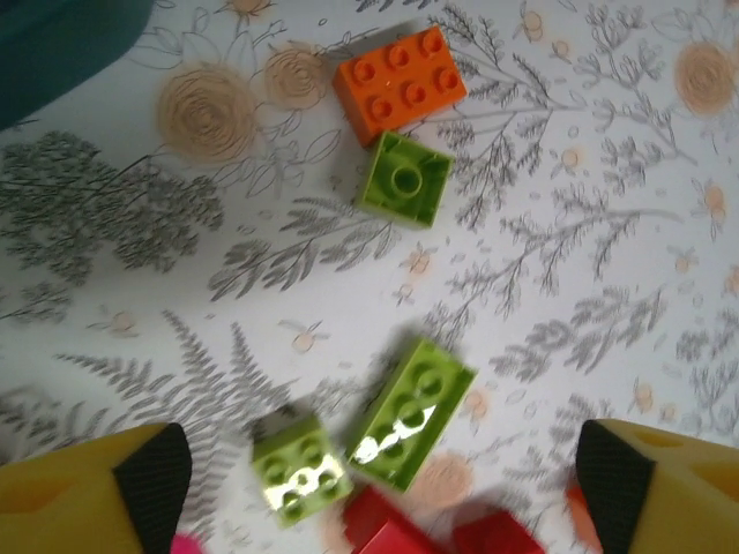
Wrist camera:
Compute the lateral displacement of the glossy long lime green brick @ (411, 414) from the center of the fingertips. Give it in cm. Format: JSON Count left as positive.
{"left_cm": -1.5}

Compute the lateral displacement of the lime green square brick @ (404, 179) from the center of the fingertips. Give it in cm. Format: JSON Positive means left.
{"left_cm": -1.1}

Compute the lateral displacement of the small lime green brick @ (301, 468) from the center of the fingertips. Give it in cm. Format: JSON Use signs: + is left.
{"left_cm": 3.1}

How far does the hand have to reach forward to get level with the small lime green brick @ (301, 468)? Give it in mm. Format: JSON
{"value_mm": 60}

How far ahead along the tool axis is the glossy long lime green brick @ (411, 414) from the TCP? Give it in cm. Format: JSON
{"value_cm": 8.6}

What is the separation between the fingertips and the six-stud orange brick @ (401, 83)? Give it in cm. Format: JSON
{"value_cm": 14.8}

